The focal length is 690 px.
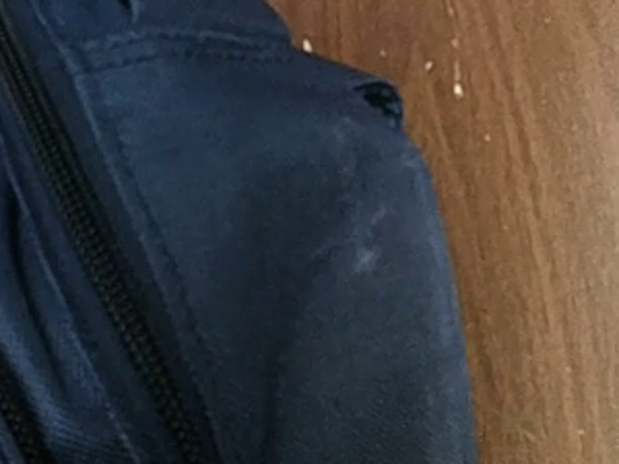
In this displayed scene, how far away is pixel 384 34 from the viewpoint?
0.218 meters

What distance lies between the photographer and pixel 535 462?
0.568 ft

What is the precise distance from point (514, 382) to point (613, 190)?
5.9 cm

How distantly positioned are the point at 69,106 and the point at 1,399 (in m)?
0.050

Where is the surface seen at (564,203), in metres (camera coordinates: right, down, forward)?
(0.071, -0.007, 0.185)

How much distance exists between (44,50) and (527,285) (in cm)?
13.7

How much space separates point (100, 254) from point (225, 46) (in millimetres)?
49

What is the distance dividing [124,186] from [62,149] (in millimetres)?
12

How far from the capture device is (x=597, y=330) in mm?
175

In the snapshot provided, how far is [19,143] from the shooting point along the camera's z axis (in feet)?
0.341

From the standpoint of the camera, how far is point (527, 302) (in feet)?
0.603

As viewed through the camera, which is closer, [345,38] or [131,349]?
[131,349]

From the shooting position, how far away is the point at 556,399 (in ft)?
0.575

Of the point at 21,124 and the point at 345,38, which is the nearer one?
the point at 21,124

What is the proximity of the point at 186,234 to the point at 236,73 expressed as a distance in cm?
3.3

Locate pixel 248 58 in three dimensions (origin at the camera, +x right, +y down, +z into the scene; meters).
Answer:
(-0.011, -0.033, 0.127)

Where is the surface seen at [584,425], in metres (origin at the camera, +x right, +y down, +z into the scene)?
(0.074, 0.051, 0.171)

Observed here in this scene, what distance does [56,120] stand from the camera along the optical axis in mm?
107

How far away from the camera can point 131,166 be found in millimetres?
111

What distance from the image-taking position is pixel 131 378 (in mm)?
92
